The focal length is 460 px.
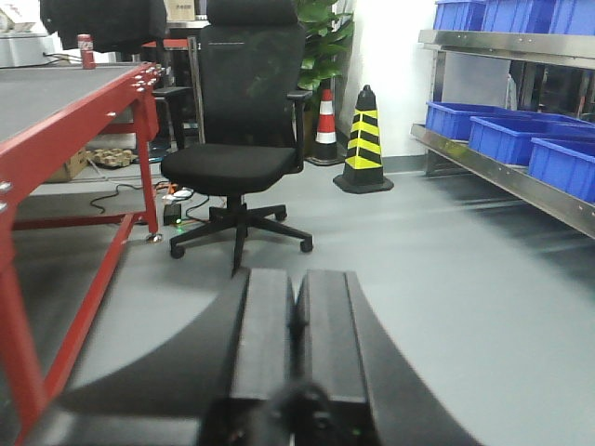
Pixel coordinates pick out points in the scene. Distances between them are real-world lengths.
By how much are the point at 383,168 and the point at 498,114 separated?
2.501 feet

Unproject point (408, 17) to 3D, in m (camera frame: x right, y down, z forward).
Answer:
(0.707, -1.080, 2.684)

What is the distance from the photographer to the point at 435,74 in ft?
8.927

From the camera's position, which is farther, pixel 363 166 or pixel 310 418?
pixel 363 166

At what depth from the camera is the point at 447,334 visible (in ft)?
4.950

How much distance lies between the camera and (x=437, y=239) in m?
2.135

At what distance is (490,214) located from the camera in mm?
2388

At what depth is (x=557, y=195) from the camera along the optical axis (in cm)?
180.3

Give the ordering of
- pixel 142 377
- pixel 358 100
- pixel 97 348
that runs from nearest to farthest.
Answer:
pixel 142 377, pixel 97 348, pixel 358 100

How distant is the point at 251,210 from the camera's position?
2099 millimetres

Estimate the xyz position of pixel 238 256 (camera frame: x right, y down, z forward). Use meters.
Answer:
(-0.196, 0.220, 1.859)

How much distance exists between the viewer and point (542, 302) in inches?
65.88

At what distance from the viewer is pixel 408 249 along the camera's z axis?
205.1 centimetres

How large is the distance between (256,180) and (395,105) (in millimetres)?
1513

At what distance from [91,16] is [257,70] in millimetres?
770

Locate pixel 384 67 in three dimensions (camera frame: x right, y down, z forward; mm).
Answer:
(587, -816, 2770)

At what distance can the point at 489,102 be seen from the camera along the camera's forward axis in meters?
2.945

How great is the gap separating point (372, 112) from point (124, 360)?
1.881 m

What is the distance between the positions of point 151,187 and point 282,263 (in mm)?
686

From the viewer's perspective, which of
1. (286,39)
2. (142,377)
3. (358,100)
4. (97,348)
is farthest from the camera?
(358,100)

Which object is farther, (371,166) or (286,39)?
(371,166)

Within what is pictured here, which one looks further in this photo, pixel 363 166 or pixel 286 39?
pixel 363 166

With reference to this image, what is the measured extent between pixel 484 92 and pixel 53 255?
2608 mm
